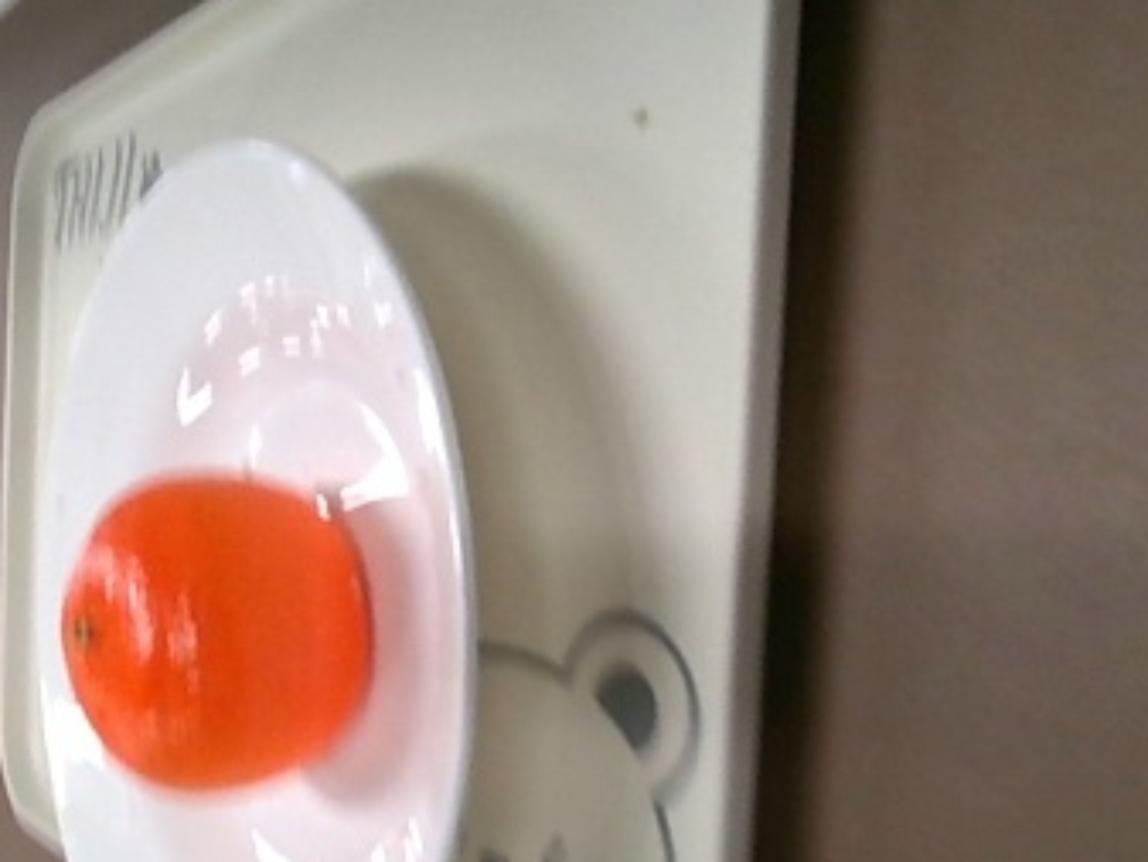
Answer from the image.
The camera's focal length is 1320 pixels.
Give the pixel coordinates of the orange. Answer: (219, 632)
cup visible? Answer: No.
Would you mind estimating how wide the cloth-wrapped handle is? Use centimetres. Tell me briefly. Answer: I can't find the cloth-wrapped handle in this picture.
